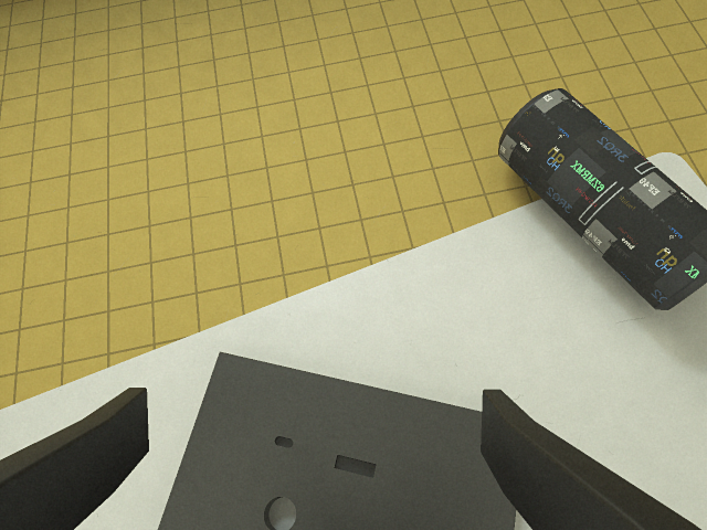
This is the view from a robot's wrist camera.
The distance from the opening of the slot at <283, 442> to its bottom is 0.4 cm.
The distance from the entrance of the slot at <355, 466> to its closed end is 0.5 cm.
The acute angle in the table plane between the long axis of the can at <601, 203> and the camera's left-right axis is 55°.
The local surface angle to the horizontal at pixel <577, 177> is 46°.
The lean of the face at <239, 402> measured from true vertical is 90°.
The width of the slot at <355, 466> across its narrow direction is 0.7 cm.
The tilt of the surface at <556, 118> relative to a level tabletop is 12°.
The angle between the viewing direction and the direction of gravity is 25°.
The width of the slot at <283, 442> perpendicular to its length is 0.5 cm.
